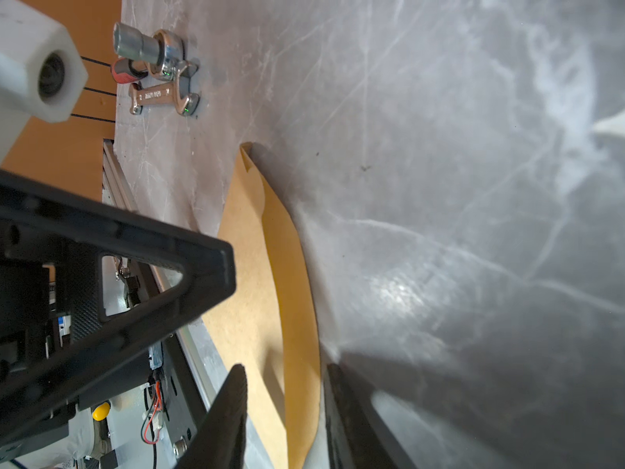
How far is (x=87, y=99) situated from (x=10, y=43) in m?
0.349

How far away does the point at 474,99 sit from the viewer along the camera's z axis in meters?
0.065

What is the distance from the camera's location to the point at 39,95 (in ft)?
0.321

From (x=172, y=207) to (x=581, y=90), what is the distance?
0.713ft

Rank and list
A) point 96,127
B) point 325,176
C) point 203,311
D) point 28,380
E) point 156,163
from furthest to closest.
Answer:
point 96,127 > point 156,163 > point 325,176 > point 203,311 > point 28,380

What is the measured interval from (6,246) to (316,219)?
0.382 feet

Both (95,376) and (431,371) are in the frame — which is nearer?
(95,376)

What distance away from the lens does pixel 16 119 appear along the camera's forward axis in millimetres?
102

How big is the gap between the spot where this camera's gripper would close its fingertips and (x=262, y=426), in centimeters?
5.0

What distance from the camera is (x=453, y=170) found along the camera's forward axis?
2.71 inches

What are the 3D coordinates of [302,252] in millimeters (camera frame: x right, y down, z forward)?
(-5, 7, 105)

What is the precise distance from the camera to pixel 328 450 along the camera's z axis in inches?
4.07

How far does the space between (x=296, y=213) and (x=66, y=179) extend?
475 mm

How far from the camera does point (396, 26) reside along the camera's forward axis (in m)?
0.075

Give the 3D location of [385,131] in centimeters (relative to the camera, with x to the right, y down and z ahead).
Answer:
(2.1, -2.9, 7.9)

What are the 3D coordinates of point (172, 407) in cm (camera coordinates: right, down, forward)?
(-11.5, 13.2, 20.8)

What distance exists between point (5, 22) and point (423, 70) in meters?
0.145

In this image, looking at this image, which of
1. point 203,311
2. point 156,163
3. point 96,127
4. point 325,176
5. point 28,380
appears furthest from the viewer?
point 96,127

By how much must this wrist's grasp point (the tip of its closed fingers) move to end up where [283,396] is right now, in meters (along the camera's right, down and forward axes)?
(-0.003, 0.013, 0.012)

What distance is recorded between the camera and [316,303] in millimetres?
104

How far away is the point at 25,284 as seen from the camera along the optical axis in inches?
4.21

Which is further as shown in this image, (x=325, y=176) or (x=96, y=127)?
(x=96, y=127)

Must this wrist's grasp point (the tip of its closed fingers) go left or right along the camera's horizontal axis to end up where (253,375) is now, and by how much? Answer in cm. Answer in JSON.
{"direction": "left", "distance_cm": 1.9}

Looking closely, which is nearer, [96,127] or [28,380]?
[28,380]

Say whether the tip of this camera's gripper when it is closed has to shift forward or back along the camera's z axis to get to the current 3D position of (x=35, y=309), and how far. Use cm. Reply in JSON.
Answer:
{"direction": "forward", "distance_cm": 1.9}

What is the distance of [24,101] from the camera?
94 mm

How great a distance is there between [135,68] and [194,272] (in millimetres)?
227
